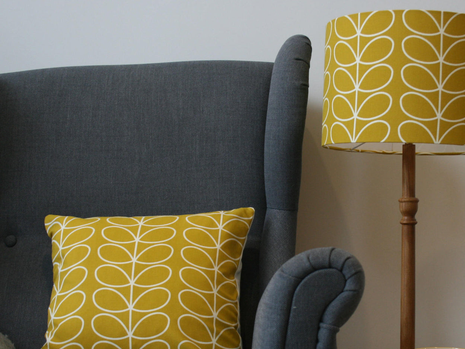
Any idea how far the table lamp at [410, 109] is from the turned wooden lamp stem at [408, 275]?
roughly 0.33 metres
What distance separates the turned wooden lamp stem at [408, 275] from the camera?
roughly 1.63 metres
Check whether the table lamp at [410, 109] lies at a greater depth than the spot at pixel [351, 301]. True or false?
true
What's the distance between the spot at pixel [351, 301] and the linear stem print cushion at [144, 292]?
roughly 0.42 metres
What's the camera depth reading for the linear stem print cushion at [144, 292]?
roughly 1.52 metres
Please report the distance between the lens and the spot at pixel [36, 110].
roughly 1.78 metres
